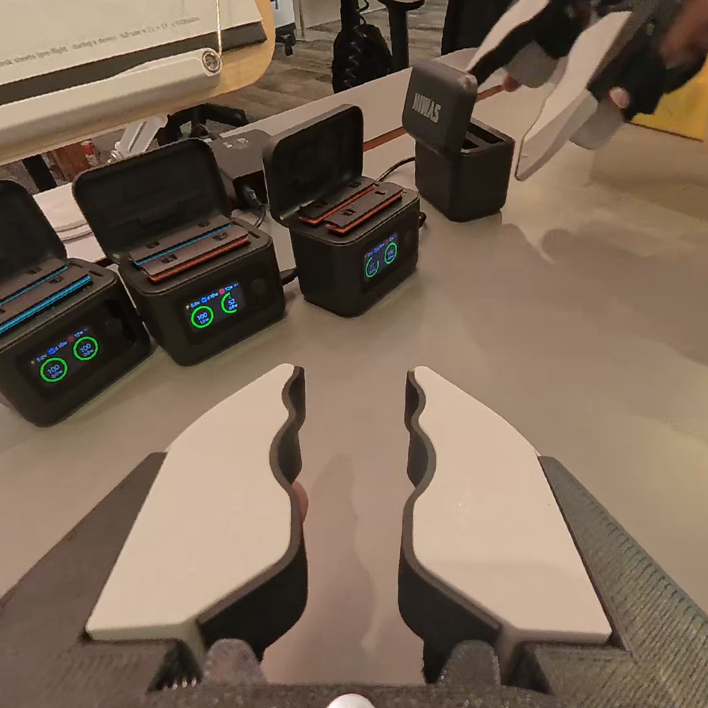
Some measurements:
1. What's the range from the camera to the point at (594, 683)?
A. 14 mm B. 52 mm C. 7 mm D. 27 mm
B.
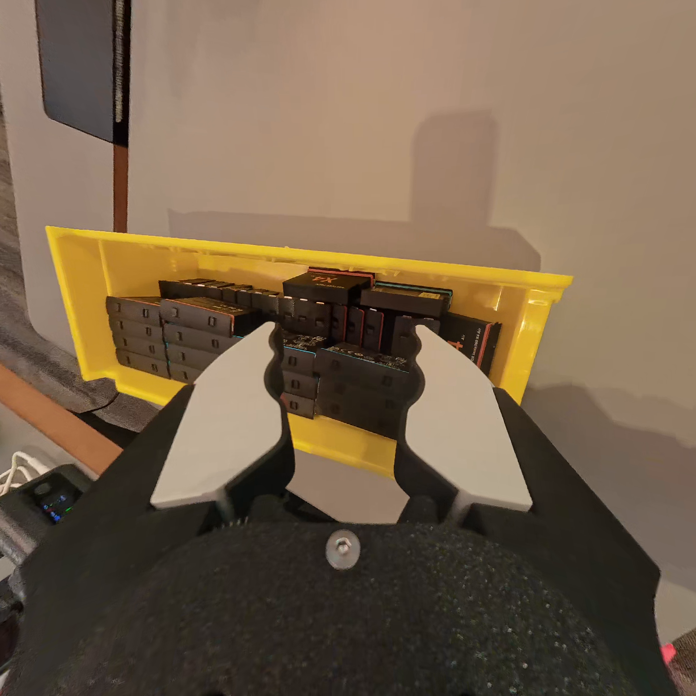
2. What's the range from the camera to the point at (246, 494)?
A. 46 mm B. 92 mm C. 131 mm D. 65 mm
D.
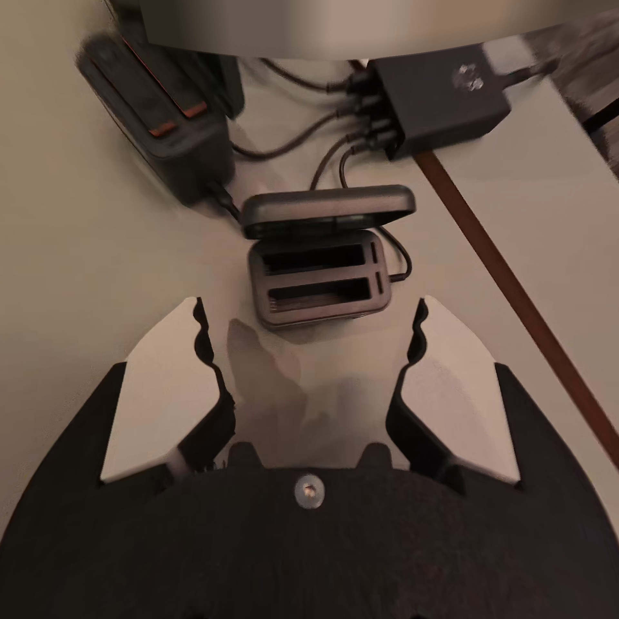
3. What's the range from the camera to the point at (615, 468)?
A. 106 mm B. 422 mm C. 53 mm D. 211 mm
D.
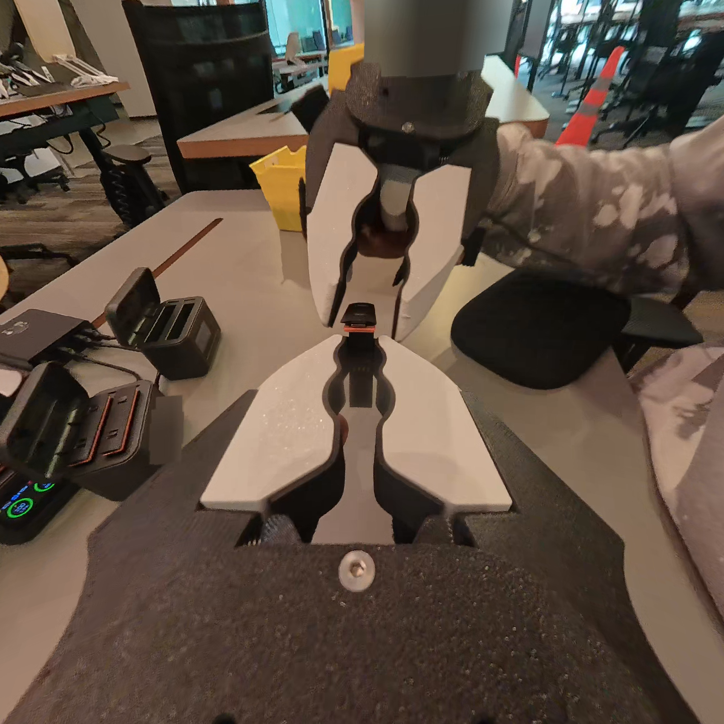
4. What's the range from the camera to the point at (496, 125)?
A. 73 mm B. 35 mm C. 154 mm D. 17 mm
C.
